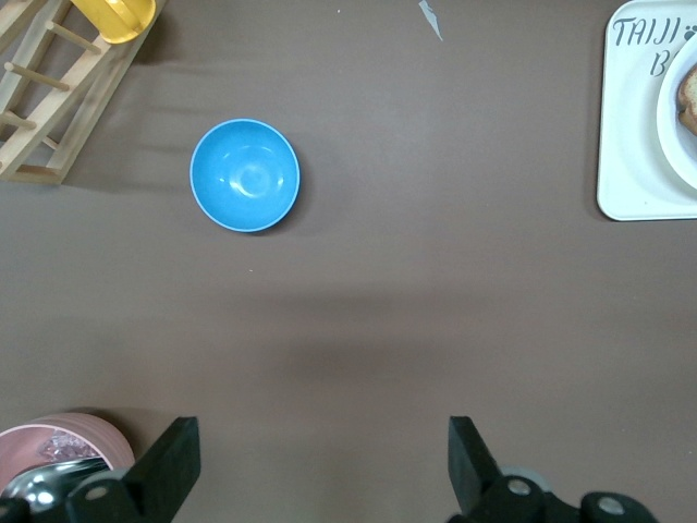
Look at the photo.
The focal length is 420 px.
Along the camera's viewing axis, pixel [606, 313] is 572 mm out.
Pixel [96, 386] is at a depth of 618 mm.
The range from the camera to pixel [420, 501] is 625 mm.
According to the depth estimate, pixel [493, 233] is 563 mm from the camera.
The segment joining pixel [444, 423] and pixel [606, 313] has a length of 270 mm.
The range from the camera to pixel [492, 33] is 528 mm.
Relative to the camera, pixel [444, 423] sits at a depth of 605 mm.
